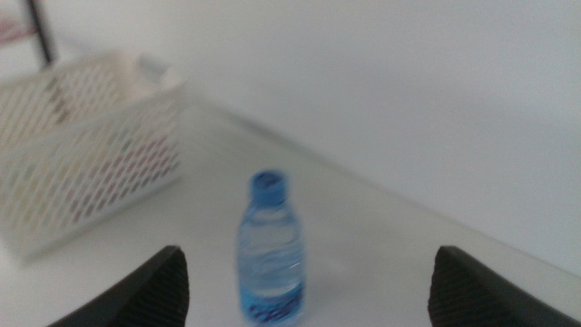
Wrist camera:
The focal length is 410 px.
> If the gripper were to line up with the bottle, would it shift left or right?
left
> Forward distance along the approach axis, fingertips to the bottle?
19.8 cm
